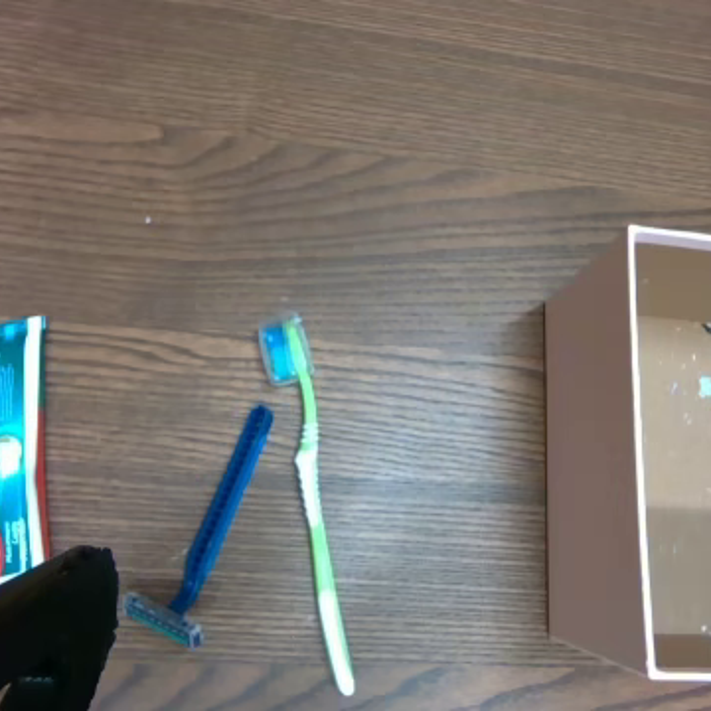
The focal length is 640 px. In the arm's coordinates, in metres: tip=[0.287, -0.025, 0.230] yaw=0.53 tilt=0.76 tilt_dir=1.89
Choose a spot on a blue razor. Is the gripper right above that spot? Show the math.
Blue razor: at (164, 619)
Where the gripper would land: (325, 556)
Offset right in the image ≈ -0.072 m
Offset up in the image ≈ -0.028 m
Image right, in the arm's axes = (cos(yaw), sin(yaw)) = (cos(0.53), sin(0.53)) = (0.863, 0.506)
Image up, in the arm's axes = (-sin(yaw), cos(yaw)) = (-0.506, 0.863)
Move = offset right × image right + offset up × image up = -0.072 × (0.863, 0.506) + (-0.028) × (-0.506, 0.863) = (-0.048, -0.061) m
Target = tip + move = (0.287, -0.025) + (-0.048, -0.061) = (0.239, -0.086) m
Distance to move = √((-0.048)² + (-0.061)²) = 0.078 m
Lined up (within 0.02 m)? 0.078 ≥ 0.02, so no
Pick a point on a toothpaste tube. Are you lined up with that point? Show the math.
Toothpaste tube: at (10, 342)
Where the gripper would land: (325, 556)
Offset right in the image ≈ -0.158 m
Offset up in the image ≈ 0.098 m
Image right, in the arm's axes = (cos(yaw), sin(yaw)) = (cos(0.53), sin(0.53)) = (0.863, 0.506)
Image up, in the arm's axes = (-sin(yaw), cos(yaw)) = (-0.506, 0.863)
Move = offset right × image right + offset up × image up = -0.158 × (0.863, 0.506) + 0.098 × (-0.506, 0.863) = (-0.186, 0.005) m
Target = tip + move = (0.287, -0.025) + (-0.186, 0.005) = (0.101, -0.020) m
Distance to move = √((-0.186)² + 0.005²) = 0.186 m
Lined up (within 0.02 m)? 0.186 ≥ 0.02, so no
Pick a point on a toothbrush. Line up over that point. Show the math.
Toothbrush: at (283, 336)
Where the gripper would land: (325, 556)
Offset right in the image ≈ -0.028 m
Offset up in the image ≈ 0.109 m
Image right, in the arm's axes = (cos(yaw), sin(yaw)) = (cos(0.53), sin(0.53)) = (0.863, 0.506)
Image up, in the arm's axes = (-sin(yaw), cos(yaw)) = (-0.506, 0.863)
Move = offset right × image right + offset up × image up = -0.028 × (0.863, 0.506) + 0.109 × (-0.506, 0.863) = (-0.079, 0.080) m
Target = tip + move = (0.287, -0.025) + (-0.079, 0.080) = (0.208, 0.055) m
Distance to move = √((-0.079)² + 0.080²) = 0.112 m
Lined up before the move (within 0.02 m)? 0.112 ≥ 0.02, so no
